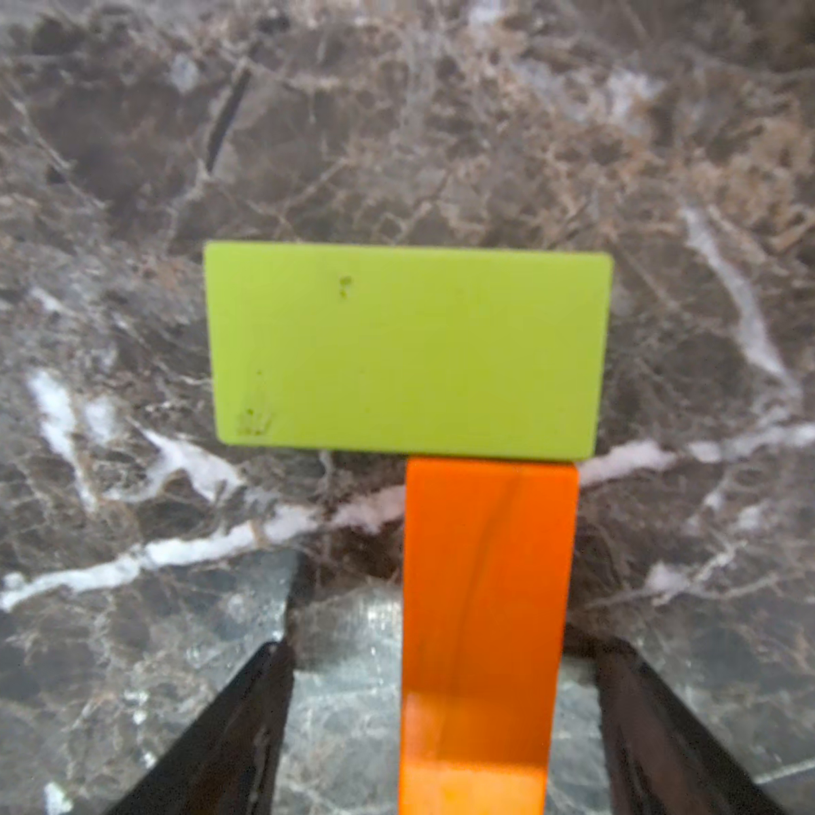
the orange block located at (489,513) distance from fingertips = 1.6 inches
